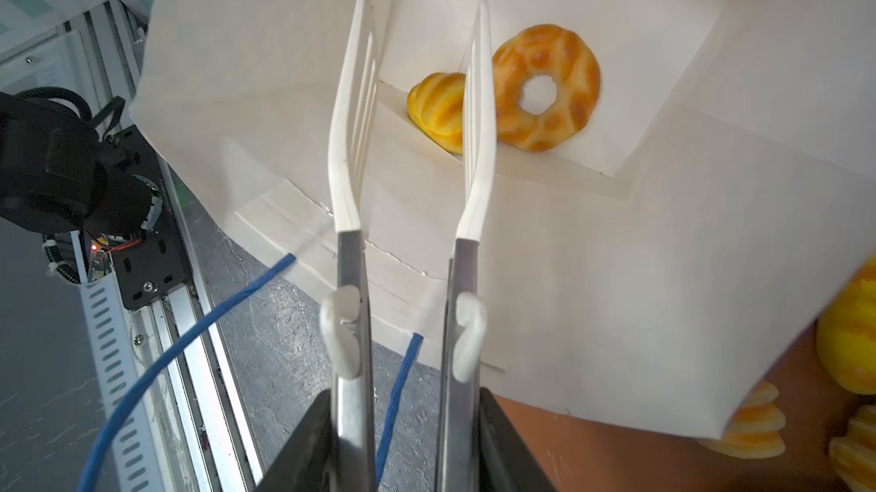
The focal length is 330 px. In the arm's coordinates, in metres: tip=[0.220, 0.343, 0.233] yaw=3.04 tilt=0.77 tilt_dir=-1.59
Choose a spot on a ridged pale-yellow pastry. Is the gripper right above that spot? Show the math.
Ridged pale-yellow pastry: pixel (752, 440)
Where the gripper would land: (401, 413)
Offset right in the image ≈ 0.236 m
Offset up in the image ≈ -0.049 m
Image right, in the arm's axes = (cos(yaw), sin(yaw)) = (cos(3.04), sin(3.04)) = (-0.995, 0.101)
Image up, in the arm's axes = (-sin(yaw), cos(yaw)) = (-0.101, -0.995)
Move = offset right · image right + offset up · image up = 0.236 · (-0.995, 0.101) + (-0.049) · (-0.101, -0.995) = (-0.230, 0.073) m
Goal = tip + move = (0.220, 0.343) + (-0.230, 0.073) = (-0.010, 0.416) m
Length of the move = √((-0.230)² + 0.073²) = 0.241 m
Lined up (within 0.02 m)? 0.241 ≥ 0.02, so no
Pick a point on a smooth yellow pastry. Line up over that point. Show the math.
Smooth yellow pastry: pixel (434, 98)
Where the gripper would land: (401, 413)
Offset right in the image ≈ 0.019 m
Offset up in the image ≈ 0.212 m
Image right, in the arm's axes = (cos(yaw), sin(yaw)) = (cos(3.04), sin(3.04)) = (-0.995, 0.101)
Image up, in the arm's axes = (-sin(yaw), cos(yaw)) = (-0.101, -0.995)
Move = offset right · image right + offset up · image up = 0.019 · (-0.995, 0.101) + 0.212 · (-0.101, -0.995) = (-0.040, -0.209) m
Goal = tip + move = (0.220, 0.343) + (-0.040, -0.209) = (0.180, 0.134) m
Length of the move = √((-0.040)² + (-0.209)²) = 0.213 m
Lined up before moving (within 0.02 m)? 0.213 ≥ 0.02, so no
